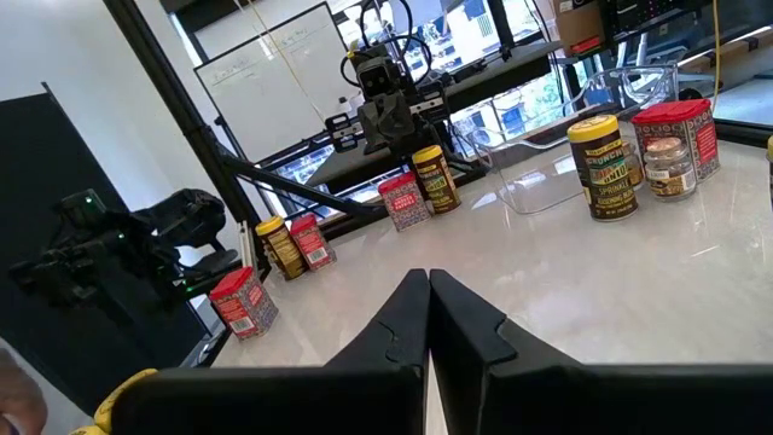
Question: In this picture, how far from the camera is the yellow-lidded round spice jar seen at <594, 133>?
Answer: 39.9 cm

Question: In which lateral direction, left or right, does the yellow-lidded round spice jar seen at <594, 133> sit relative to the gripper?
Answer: right

